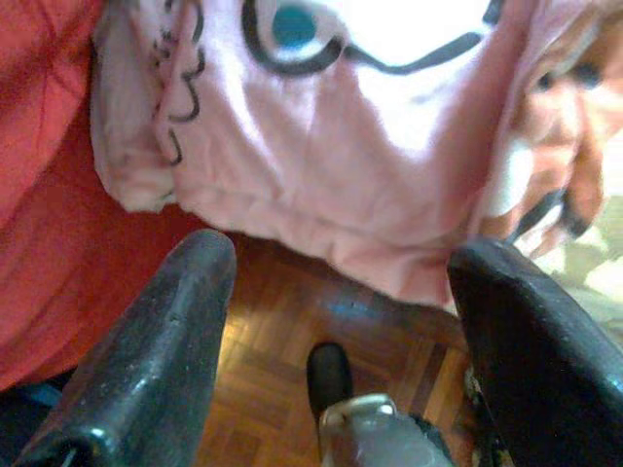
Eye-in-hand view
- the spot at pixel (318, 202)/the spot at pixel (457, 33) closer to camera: The spot at pixel (457, 33)
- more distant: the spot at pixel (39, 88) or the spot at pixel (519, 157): The spot at pixel (39, 88)
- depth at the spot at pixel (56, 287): 35.8 centimeters
